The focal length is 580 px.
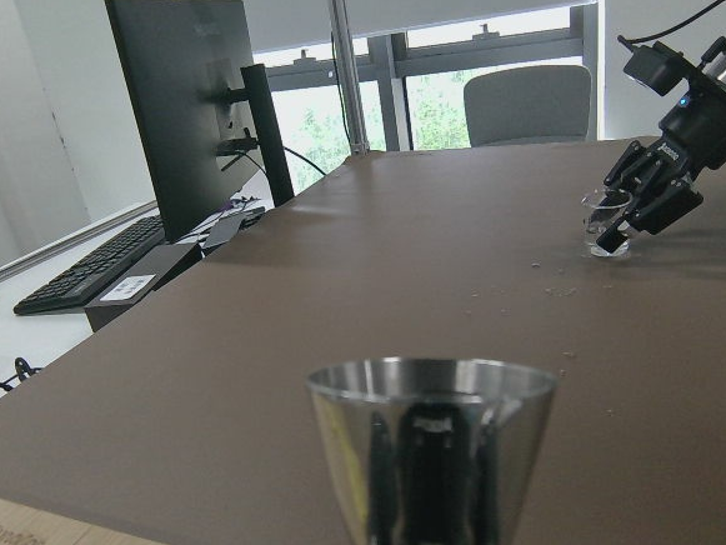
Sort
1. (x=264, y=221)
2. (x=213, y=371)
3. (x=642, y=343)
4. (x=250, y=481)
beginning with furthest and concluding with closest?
(x=264, y=221) > (x=213, y=371) > (x=642, y=343) > (x=250, y=481)

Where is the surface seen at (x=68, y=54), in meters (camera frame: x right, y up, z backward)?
(-1.059, 0.784, -2.096)

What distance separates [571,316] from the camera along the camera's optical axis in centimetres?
53.6

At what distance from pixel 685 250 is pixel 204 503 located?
54.3cm

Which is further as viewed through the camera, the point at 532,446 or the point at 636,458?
the point at 636,458

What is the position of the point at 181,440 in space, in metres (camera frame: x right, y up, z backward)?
(-0.142, -0.132, -0.459)

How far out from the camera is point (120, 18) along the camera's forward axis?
70.9 centimetres

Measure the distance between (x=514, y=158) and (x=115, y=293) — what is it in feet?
2.369

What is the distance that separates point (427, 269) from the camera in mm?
685

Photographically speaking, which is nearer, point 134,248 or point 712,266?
point 712,266

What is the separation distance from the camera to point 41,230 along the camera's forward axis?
2.274 metres

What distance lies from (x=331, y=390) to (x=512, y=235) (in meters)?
0.605

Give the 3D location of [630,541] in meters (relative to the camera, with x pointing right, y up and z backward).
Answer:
(0.146, -0.147, -0.315)

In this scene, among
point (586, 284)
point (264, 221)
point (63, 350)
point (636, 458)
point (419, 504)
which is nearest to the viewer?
point (419, 504)

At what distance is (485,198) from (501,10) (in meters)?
1.590

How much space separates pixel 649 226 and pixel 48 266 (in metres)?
1.145

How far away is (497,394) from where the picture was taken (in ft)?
0.780

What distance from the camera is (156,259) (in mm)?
969

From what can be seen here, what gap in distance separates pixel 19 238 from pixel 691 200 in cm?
243.6

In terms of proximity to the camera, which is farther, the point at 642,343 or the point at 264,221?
the point at 264,221

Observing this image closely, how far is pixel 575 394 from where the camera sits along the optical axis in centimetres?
43.5

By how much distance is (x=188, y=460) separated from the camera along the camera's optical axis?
1.429 feet

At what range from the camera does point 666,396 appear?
416mm
